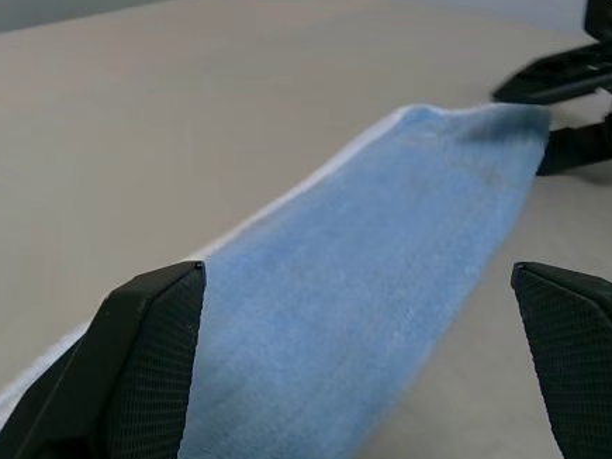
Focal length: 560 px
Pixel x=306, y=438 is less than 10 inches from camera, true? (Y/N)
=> Y
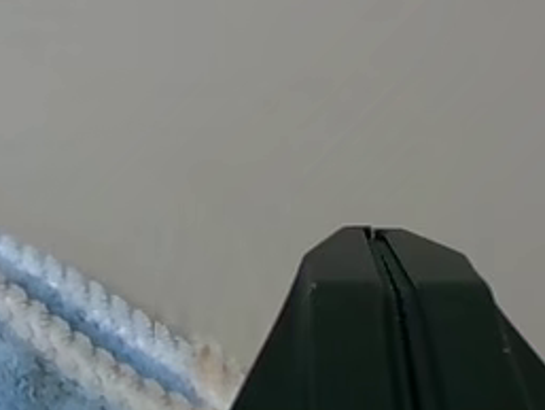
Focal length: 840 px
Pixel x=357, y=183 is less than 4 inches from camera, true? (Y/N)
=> N
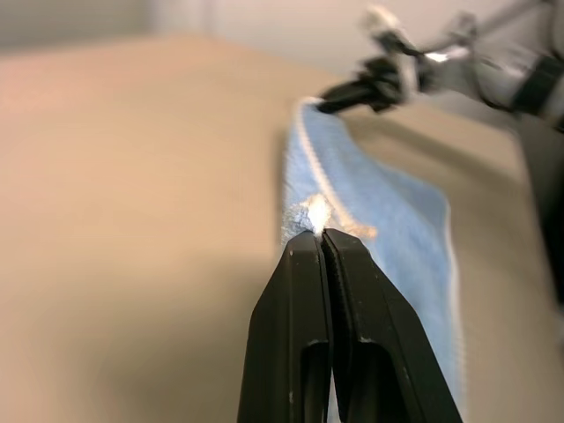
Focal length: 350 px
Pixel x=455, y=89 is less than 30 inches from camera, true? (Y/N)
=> Y
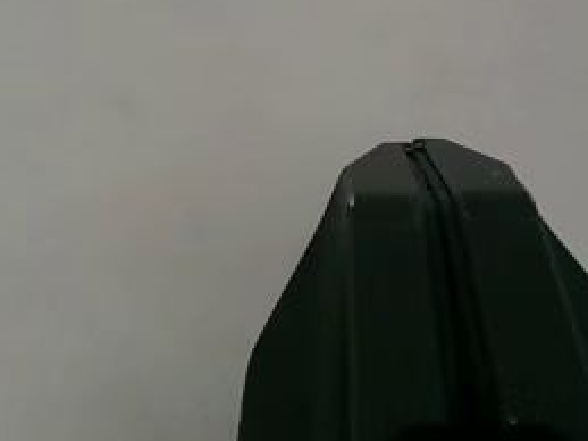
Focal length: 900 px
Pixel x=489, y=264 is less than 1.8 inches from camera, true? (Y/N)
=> N
